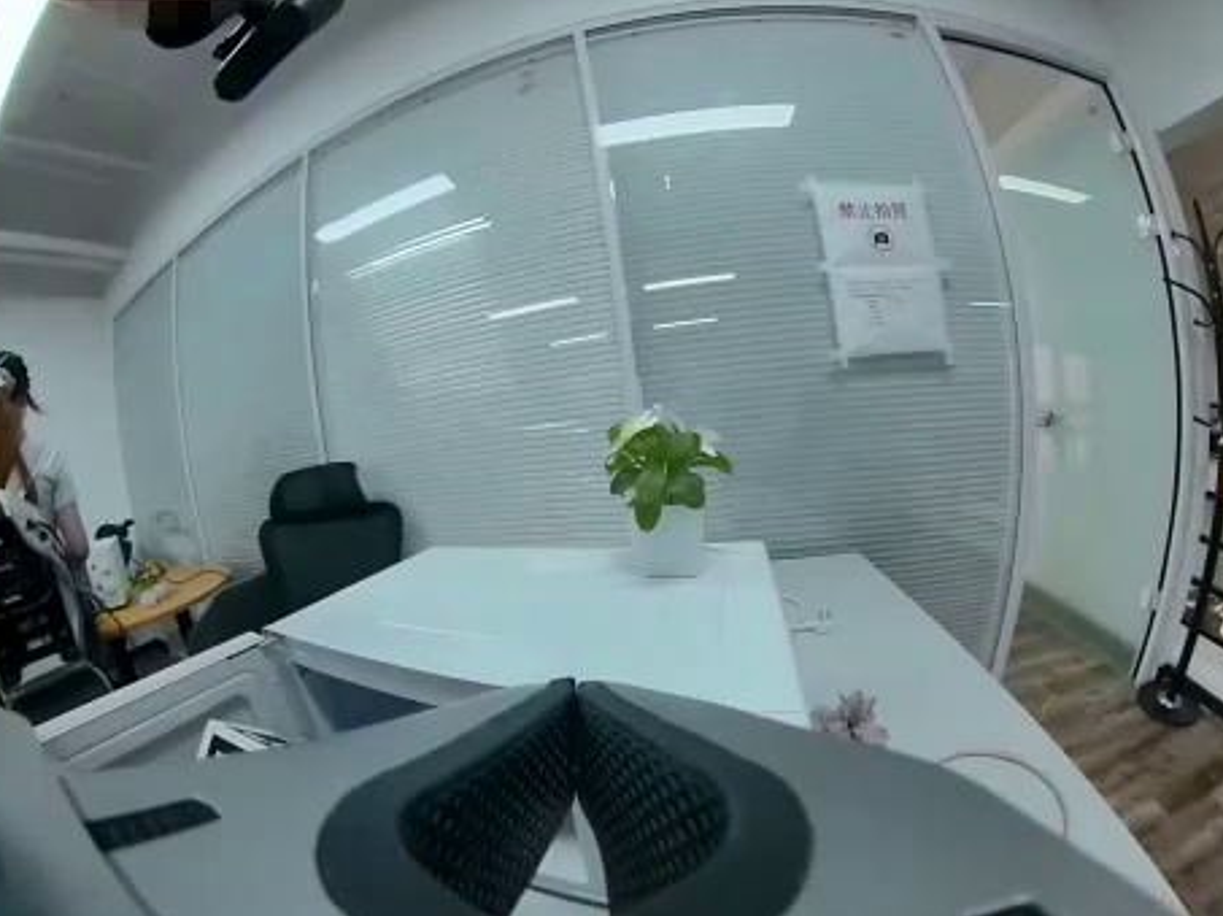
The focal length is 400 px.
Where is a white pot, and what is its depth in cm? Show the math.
Pixel: (665, 552)
Opposite edges: (633, 541), (703, 541)
Apparent span = 703 − 633 = 70 px
Physical span ≈ 6.0 cm
Distance = focal length × physical span ÷ apparent span = 400 × 6.0 ÷ 70 = 34.3 cm
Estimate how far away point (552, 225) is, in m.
1.085
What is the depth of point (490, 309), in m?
1.169
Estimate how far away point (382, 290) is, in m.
1.260
